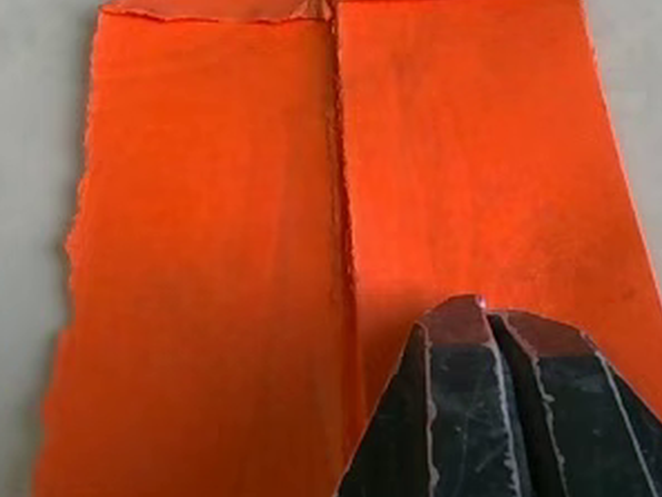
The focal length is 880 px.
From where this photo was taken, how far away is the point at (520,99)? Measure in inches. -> 4.9
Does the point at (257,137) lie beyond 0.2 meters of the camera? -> No.
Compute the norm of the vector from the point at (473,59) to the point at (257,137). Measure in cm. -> 3.4
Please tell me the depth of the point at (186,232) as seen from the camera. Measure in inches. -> 4.7
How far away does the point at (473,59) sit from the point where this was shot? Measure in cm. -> 12.9
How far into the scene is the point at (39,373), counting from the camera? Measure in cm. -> 11.3
